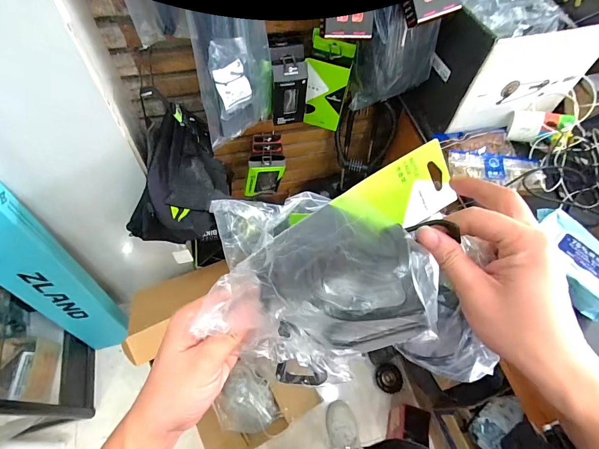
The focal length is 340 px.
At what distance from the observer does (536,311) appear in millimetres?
209

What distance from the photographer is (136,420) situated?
25.3cm

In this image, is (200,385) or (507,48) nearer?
(200,385)

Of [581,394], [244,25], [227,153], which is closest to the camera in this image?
[581,394]

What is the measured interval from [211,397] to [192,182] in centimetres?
56.8

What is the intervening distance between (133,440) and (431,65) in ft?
2.75

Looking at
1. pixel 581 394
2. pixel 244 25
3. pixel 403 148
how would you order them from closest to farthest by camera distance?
pixel 581 394 → pixel 244 25 → pixel 403 148

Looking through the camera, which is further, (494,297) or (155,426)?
(155,426)

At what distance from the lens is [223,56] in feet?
2.16

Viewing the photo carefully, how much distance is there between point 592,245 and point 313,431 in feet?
3.45

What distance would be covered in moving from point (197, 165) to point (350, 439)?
1061 mm

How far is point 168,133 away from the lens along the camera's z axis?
2.627ft

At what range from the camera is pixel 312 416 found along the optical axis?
1.26m

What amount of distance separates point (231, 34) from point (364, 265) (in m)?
0.57

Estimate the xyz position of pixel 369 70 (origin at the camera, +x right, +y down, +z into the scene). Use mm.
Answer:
(146, -324, 720)

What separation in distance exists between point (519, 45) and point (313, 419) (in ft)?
4.15

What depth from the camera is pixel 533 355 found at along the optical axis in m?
0.21

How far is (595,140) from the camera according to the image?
80.5 centimetres

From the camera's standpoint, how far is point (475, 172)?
72.4 cm

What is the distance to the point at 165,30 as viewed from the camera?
0.61 meters

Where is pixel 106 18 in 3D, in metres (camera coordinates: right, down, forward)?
(-0.377, -0.404, 0.672)

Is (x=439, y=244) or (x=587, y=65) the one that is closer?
(x=439, y=244)

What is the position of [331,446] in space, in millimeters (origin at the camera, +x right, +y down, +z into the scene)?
(112, 772, 1195)
